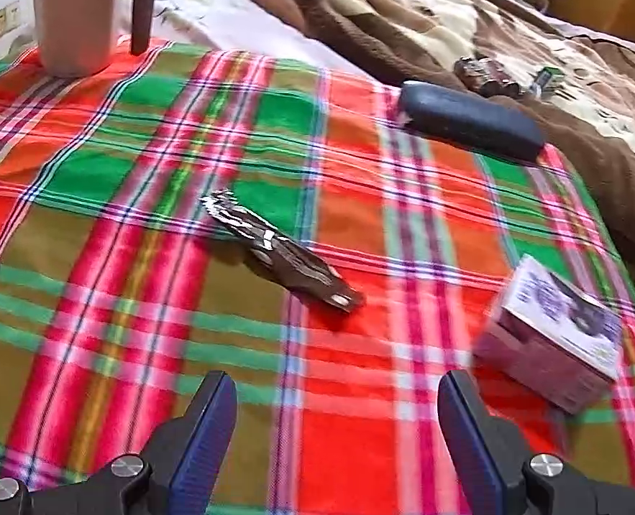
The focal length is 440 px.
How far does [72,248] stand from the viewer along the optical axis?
0.647 ft

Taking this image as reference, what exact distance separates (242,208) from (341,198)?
67mm

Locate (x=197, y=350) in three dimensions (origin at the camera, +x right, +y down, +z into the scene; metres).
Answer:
(-0.051, 0.039, 0.180)

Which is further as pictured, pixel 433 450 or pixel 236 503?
pixel 433 450

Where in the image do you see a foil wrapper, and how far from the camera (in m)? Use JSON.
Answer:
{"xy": [278, 256], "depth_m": 0.214}

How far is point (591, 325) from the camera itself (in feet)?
0.62

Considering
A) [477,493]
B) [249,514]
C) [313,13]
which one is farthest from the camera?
[313,13]

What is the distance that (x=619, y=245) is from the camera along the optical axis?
1.978ft

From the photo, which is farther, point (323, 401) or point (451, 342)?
point (451, 342)

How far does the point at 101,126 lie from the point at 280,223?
0.15m

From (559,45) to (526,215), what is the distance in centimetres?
130.8

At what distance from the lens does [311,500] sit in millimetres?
147

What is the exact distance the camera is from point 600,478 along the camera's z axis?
0.17m

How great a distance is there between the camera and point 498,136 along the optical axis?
1.162 feet

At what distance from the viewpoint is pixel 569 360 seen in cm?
17.6

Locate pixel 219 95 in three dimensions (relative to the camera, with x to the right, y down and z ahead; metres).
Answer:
(-0.077, -0.125, 0.321)

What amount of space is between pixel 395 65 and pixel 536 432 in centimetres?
50.7

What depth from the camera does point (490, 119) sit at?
355mm
